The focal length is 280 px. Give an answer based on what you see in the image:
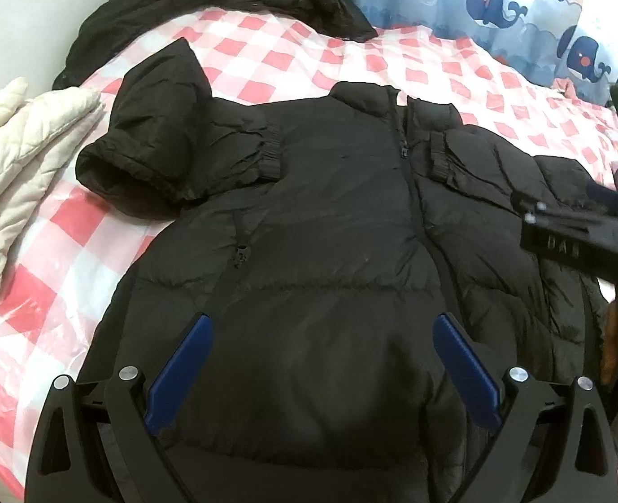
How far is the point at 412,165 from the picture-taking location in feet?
1.168

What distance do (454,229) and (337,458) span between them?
0.717 feet

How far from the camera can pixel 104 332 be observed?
0.579ft

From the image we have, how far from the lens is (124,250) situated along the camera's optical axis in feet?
0.821

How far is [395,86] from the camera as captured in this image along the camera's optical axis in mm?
505

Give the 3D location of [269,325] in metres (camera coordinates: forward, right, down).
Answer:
(0.168, -0.025, 0.046)

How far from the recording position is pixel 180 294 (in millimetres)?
197

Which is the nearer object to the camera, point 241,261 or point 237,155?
point 241,261

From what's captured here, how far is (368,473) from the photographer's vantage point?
4.29 inches

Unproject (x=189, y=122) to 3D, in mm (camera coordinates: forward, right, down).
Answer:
(241, -123, -128)

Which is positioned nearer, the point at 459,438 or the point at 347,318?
the point at 459,438

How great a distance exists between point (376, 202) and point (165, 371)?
25.4 centimetres

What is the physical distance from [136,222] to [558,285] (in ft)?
1.565

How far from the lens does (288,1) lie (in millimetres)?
529

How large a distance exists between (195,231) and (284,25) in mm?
637

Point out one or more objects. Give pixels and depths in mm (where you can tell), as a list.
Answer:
- black puffer jacket [337,237]: 221 mm
- pink-and-white checked cover [368,58]: 552 mm
- folded cream quilted garment [14,161]

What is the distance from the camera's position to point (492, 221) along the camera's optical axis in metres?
0.265

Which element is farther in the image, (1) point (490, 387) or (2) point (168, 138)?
(2) point (168, 138)
